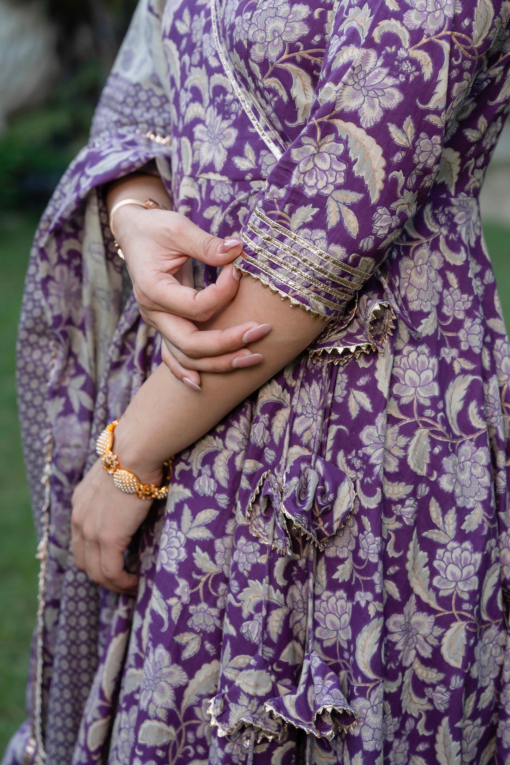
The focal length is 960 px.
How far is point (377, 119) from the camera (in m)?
0.590
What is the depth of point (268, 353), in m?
0.640
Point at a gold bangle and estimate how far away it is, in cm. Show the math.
Position in the image: (125, 475)
Edges: (96, 440), (164, 499)
Apparent size = √((164 - 96)² + (499 - 440)²) = 90 px
True size ≈ 6.7 cm
Depth = focal length · true size / apparent size = 960 · 6.7 / 90 = 71.5 cm
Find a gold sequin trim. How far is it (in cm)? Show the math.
Position in the image: (310, 246)
Edges: (253, 212), (369, 278)
Apparent size = √((369 - 253)² + (278 - 212)²) = 133 px
True size ≈ 8.5 cm
Depth = focal length · true size / apparent size = 960 · 8.5 / 133 = 61.4 cm
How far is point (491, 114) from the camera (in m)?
0.656
